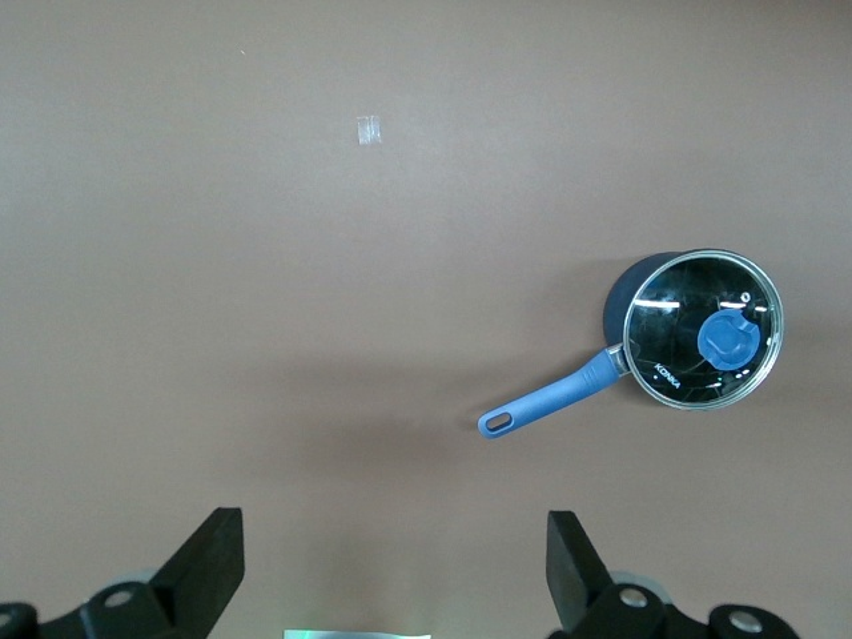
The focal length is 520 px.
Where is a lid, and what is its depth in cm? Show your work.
Pixel: (706, 318)
Opposite edges: (703, 250), (703, 408)
Size in pixels = 408 − 250 = 158 px
True size ≈ 16.9 cm
Depth = focal length × true size ÷ size in pixels = 520 × 16.9 ÷ 158 = 55.6 cm
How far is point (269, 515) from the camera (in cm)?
65.4
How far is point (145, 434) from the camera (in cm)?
63.4
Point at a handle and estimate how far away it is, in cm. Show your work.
Pixel: (602, 372)
Opposite edges: (482, 435), (623, 358)
Size in pixels = √((623 − 482)² + (435 − 358)²) = 161 px
True size ≈ 17.3 cm
Depth = focal length × true size ÷ size in pixels = 520 × 17.3 ÷ 161 = 55.9 cm
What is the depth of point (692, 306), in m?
0.533
